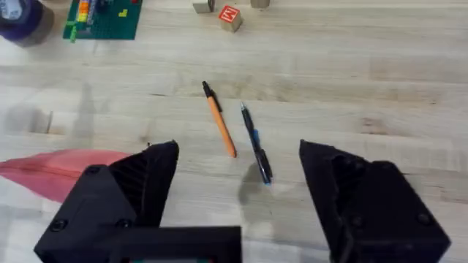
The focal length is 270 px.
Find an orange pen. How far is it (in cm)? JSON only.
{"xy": [221, 127], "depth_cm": 45.1}
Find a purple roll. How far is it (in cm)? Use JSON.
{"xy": [24, 15], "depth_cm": 51.7}
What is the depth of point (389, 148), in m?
0.410
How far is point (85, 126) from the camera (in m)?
0.500
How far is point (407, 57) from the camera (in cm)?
43.8
